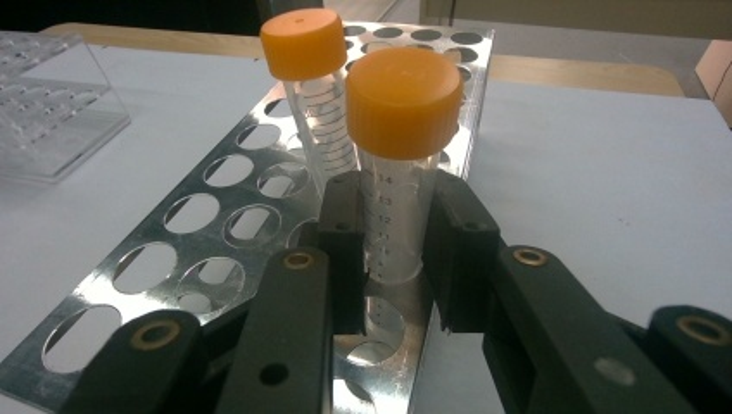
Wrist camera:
How distant is pixel x=624, y=266 from the orange-capped tube at pixel x=397, y=163, in cm? Just the number. 18.0
How distant is pixel x=273, y=183 from pixel x=641, y=190, in cm? Just the number. 22.2
How distant is pixel x=466, y=283 from pixel x=161, y=297, in cm? Just the number. 8.4
How distant is pixel x=361, y=264 from pixel x=209, y=35, in cm? Just the number. 52.6
What distance separates the orange-capped tube at pixel x=397, y=163 from the camera, in cm? Just the number. 6.9
